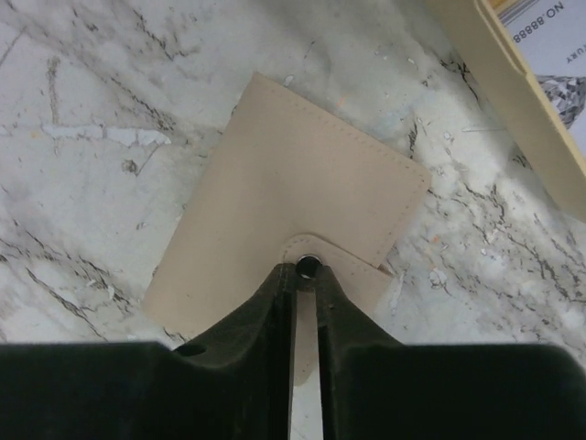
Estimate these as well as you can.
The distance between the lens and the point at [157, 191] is 7 inches.
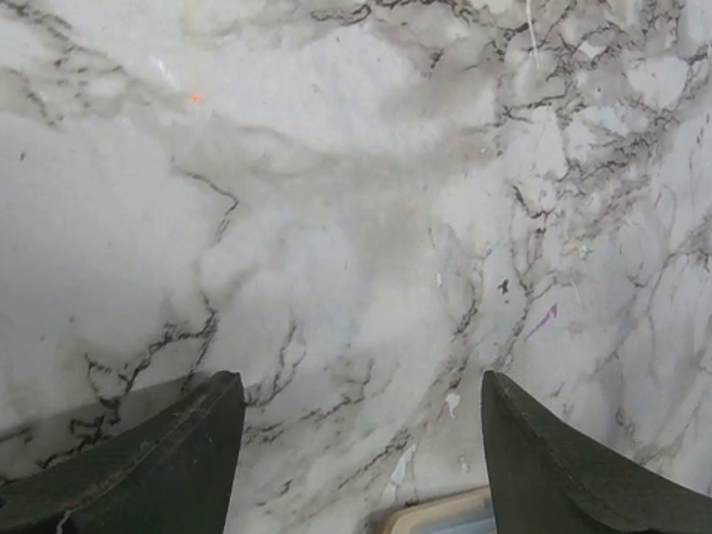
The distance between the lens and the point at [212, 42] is 6 inches.
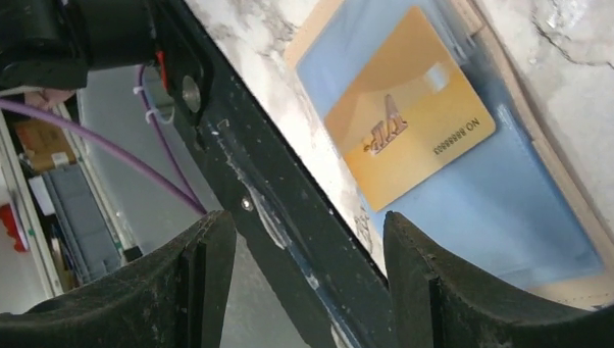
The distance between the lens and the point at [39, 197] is 84 inches.
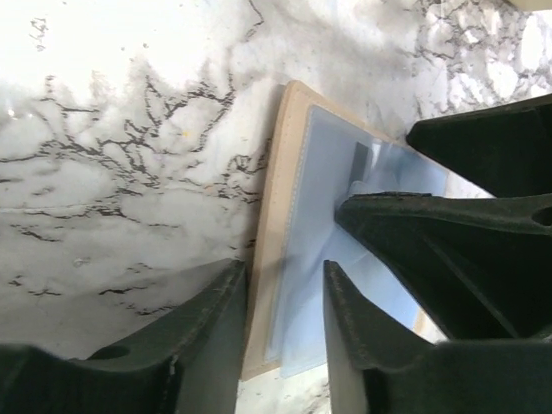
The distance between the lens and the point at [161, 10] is 5 inches.
